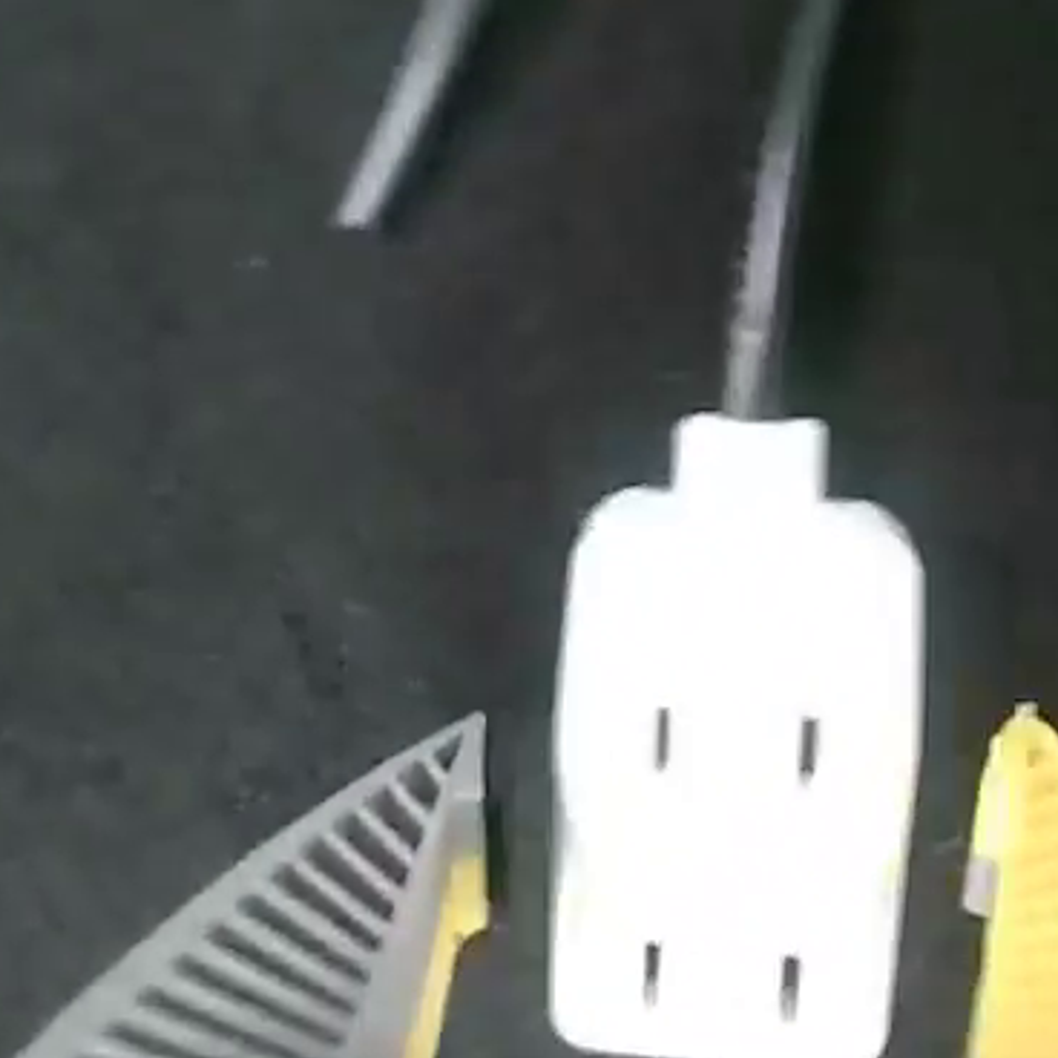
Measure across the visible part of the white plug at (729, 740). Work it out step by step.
Actual size: about 2.9 cm
Endpoints: (557, 725), (918, 757)
Size in pixels = sqrt((918 - 557)^2 + (757 - 725)^2) = 362 px
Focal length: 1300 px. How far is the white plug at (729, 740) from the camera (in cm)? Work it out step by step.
Depth = focal length * actual size / size in pixels = 1300 * 2.9 / 362 = 10.4 cm
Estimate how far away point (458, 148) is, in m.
0.122
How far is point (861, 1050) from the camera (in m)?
0.108
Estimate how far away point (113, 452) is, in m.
0.132
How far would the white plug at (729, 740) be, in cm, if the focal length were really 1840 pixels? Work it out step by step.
Depth = focal length * actual size / size in pixels = 1840 * 2.9 / 362 = 14.7 cm
